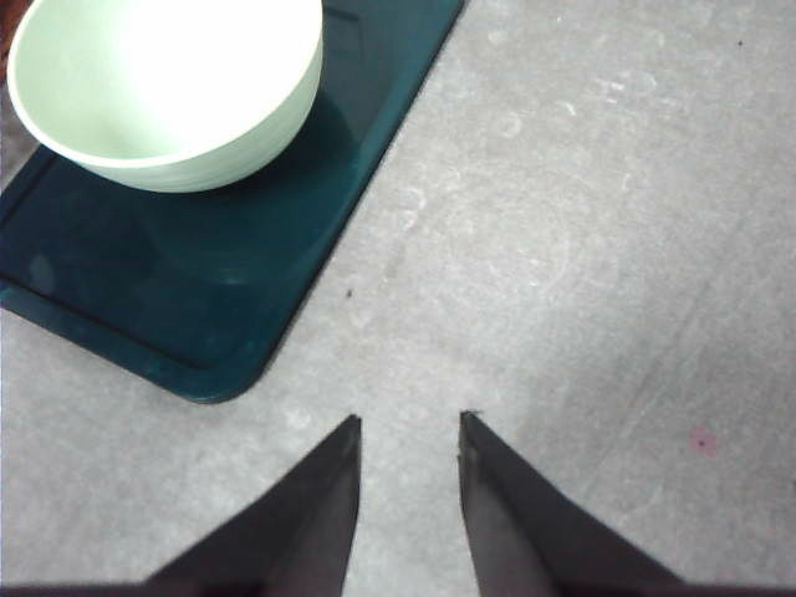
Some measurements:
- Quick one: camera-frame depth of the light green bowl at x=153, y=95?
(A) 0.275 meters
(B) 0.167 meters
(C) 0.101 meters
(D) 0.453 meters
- A
